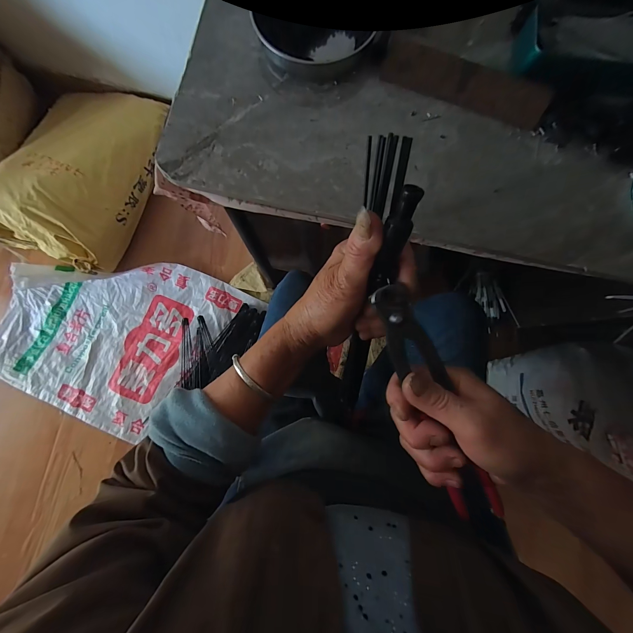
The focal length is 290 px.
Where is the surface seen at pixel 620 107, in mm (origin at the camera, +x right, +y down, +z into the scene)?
(341, -234, 328)

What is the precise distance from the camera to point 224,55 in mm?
347

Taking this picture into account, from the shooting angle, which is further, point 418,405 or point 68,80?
point 68,80

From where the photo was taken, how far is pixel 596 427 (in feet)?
2.179

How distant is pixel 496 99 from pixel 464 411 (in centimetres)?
34.8

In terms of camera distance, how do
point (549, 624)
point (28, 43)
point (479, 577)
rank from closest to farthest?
point (549, 624)
point (479, 577)
point (28, 43)

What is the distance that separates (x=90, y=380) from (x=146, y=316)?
296mm

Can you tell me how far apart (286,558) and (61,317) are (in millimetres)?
1312

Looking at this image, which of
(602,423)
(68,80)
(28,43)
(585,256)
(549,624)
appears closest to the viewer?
(549,624)

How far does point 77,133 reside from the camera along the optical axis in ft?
3.195

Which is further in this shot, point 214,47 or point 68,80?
point 68,80

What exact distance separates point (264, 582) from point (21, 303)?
1.431m

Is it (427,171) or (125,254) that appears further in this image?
(125,254)

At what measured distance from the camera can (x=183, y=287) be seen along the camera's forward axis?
1093 millimetres

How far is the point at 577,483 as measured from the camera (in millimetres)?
199

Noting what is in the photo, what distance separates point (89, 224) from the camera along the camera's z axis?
960mm

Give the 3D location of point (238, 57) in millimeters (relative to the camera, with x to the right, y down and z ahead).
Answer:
(-92, -305, 346)

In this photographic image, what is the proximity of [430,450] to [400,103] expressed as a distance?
0.366 m

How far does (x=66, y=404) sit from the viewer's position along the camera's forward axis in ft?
3.461

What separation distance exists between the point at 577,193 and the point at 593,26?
180 millimetres

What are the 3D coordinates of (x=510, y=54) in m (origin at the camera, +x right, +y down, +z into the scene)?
(0.233, -0.314, 0.351)

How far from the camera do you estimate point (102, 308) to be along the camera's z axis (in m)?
1.098

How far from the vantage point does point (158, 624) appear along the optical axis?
0.133 m
